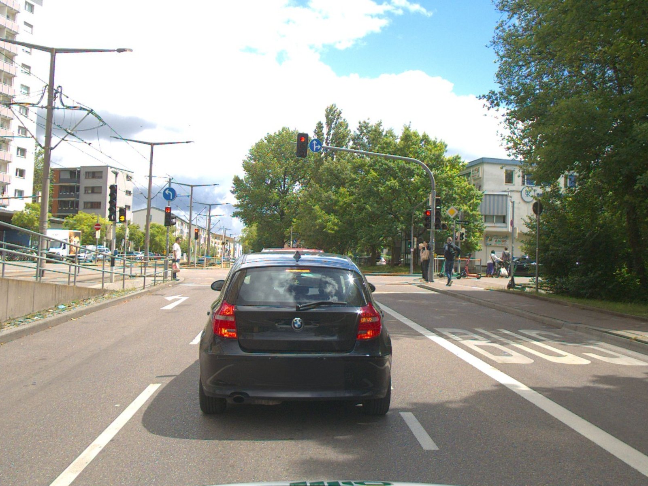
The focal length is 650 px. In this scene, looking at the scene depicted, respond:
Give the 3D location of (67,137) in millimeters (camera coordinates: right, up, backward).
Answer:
(-11202, 4410, -28255)

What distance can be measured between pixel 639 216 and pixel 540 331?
35.5 feet

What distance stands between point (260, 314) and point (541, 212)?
1769 cm

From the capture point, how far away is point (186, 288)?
23384 millimetres

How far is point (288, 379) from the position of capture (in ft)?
17.1

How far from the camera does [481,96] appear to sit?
1677 cm

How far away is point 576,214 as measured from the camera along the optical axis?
67.7 feet

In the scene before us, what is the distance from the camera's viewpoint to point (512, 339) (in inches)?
445

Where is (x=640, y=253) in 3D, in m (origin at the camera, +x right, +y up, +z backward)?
(11.51, -0.38, -24.10)

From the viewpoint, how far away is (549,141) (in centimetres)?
1512

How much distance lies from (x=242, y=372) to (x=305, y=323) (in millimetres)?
641

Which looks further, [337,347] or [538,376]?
[538,376]

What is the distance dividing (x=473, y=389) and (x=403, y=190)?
51.7 meters

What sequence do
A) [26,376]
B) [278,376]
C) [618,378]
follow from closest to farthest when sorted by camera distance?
[278,376] → [26,376] → [618,378]

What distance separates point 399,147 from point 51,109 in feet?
118

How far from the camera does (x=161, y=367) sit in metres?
8.01

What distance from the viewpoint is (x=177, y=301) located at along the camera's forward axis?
17.5m

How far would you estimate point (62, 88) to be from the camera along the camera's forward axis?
28.6 m

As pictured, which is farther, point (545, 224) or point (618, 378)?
point (545, 224)

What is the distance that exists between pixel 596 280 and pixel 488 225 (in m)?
43.2

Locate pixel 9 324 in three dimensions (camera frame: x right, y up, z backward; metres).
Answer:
(-5.25, -1.29, -10.78)

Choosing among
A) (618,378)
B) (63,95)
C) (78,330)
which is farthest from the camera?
(63,95)
